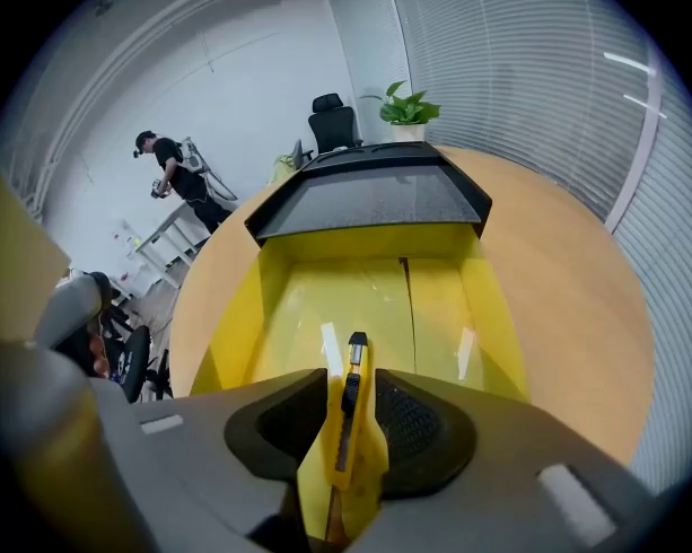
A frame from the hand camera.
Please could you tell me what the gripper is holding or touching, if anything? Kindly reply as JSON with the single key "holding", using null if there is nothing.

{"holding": "utility knife"}

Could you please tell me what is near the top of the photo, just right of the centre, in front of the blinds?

A potted green plant

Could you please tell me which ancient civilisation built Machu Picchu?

The Inca

Where along the depth axis is the utility knife at 348,417, counting from the camera (cm)? Answer in JSON.

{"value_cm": 9.4}

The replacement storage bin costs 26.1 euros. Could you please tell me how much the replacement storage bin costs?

26.1 euros

which is nearer, the point at 262,185 or the point at 374,161
Answer in JSON.

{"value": "point at 374,161"}

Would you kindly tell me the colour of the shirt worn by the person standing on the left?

The person's shirt is black.

camera to the point at 243,228 distance pls
Report lengths in cm. Answer in JSON.

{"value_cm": 33.7}

